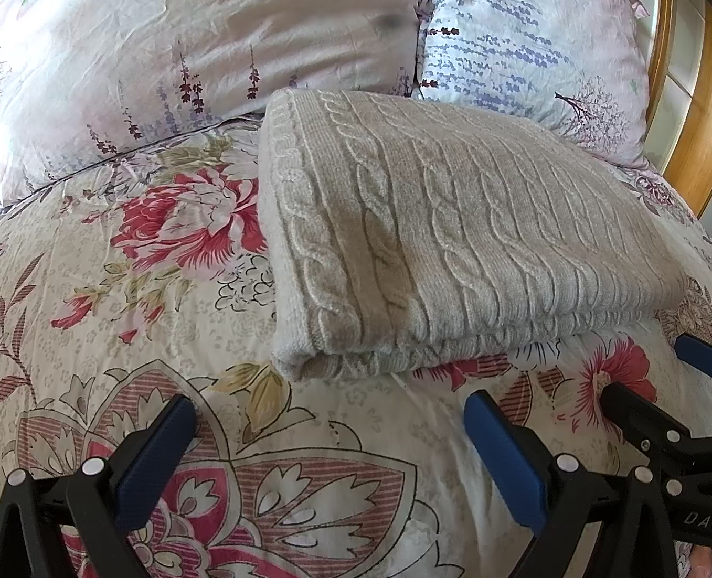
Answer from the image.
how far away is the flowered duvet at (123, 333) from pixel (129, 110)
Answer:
~0.218 meters
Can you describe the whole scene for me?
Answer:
The view looks across a bed covered in cream fabric with red, pink and yellow-green flowers and leaves. A neatly folded beige cable-knit item sits in the middle, with pale pillows printed with small plants behind it. Black gripper parts with blue pads reach in from the bottom and right edges.
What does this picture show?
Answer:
A folded beige cable-knit item lies on a bed with floral bedding, with black and blue gripper fingers in the foreground.
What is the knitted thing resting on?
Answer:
Floral bedding
